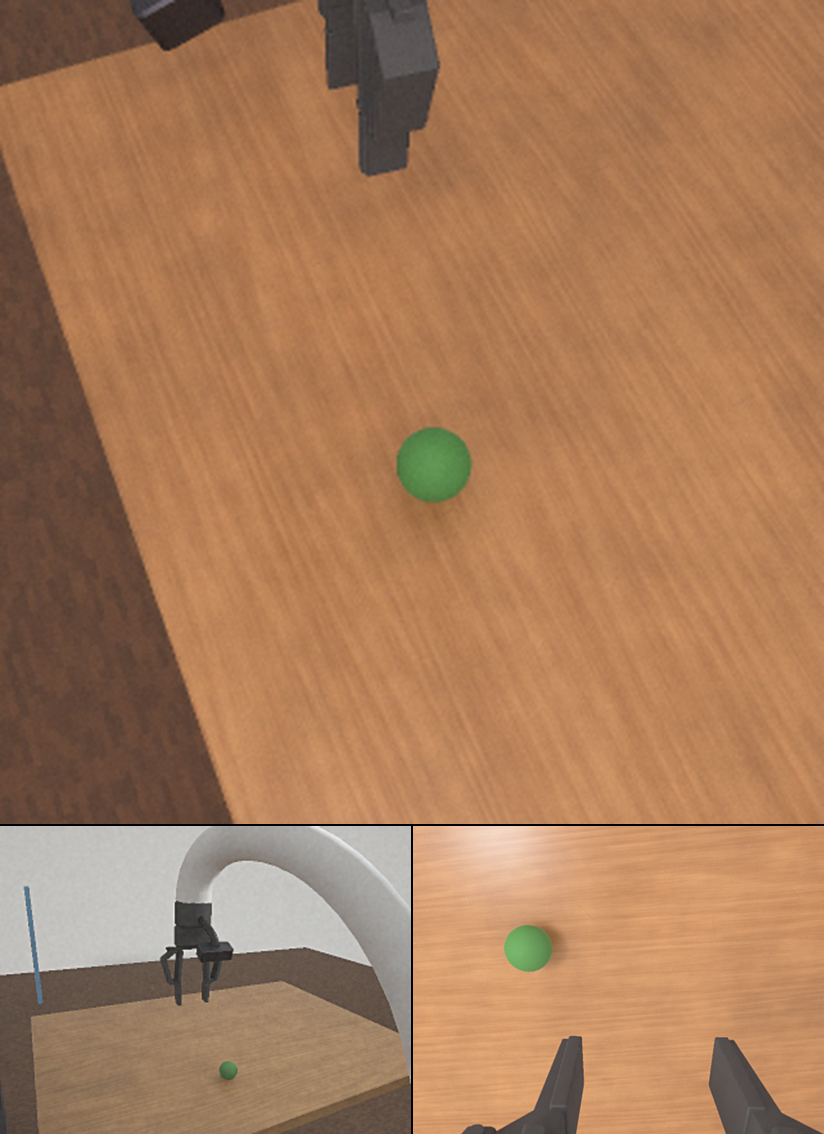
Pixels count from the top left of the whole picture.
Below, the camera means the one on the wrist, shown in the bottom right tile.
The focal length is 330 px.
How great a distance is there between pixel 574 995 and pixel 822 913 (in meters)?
0.250

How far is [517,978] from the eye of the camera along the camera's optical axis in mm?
338

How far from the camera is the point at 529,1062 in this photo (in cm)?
37.4

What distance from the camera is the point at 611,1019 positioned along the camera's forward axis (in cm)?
35.4

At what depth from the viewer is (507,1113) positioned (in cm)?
40.2

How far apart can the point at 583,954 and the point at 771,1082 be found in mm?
259

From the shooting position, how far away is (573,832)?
0.288 m

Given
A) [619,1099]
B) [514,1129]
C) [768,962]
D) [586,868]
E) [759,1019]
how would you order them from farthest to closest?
[619,1099] → [759,1019] → [768,962] → [586,868] → [514,1129]

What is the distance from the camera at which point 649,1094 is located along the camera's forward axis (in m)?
0.389

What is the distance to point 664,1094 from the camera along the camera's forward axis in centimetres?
38.9

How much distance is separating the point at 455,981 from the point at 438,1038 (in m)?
0.075

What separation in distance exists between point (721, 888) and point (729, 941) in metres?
0.052

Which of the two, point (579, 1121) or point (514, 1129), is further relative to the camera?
point (579, 1121)

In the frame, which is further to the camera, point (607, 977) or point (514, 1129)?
point (607, 977)

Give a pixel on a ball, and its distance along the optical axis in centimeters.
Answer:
(527, 948), 28.3 centimeters

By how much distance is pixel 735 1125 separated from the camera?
10.2 cm

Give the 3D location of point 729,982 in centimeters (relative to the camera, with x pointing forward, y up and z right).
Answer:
(33.6, -0.2, 11.3)

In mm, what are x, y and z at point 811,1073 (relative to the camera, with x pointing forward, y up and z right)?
(375, -106, 218)
